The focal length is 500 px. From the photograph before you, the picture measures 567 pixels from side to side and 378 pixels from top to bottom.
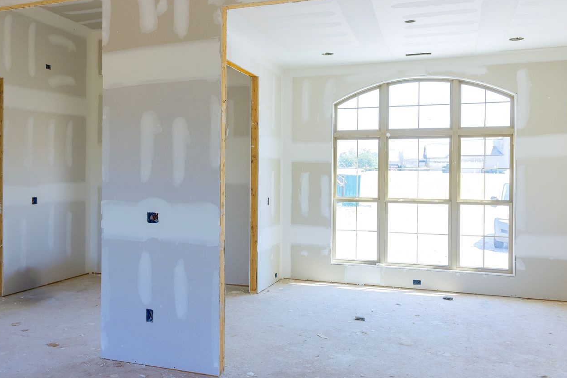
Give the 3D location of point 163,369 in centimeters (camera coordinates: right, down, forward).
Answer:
(-85, 126, 352)

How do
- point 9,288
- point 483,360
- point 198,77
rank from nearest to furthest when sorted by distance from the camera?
1. point 198,77
2. point 483,360
3. point 9,288

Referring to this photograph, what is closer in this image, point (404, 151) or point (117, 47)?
point (117, 47)

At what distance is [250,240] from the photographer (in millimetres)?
6091

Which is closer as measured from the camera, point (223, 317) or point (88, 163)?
point (223, 317)

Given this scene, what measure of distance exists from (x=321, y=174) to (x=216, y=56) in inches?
142

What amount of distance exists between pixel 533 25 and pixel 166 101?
3.68m

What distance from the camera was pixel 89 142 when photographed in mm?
6558

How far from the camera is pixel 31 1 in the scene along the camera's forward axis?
3.59 m

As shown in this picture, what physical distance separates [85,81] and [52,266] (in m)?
2.50

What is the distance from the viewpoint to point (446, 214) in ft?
21.6

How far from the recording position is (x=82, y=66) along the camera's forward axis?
252 inches

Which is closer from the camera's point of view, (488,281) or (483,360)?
(483,360)

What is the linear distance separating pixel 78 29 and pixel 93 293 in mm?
3451

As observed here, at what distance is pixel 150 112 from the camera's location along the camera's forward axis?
346 cm

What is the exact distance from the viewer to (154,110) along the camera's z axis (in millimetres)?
3454

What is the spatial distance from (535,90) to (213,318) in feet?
15.8

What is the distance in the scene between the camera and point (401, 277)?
6.56 metres

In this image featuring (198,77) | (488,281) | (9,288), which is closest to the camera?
(198,77)

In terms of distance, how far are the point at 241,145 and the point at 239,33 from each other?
1570mm

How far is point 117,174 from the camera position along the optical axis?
11.6 ft

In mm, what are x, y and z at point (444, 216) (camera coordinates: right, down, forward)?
(2002, 333, 6603)

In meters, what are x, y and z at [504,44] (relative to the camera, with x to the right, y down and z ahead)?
(2.43, -1.61, 5.72)
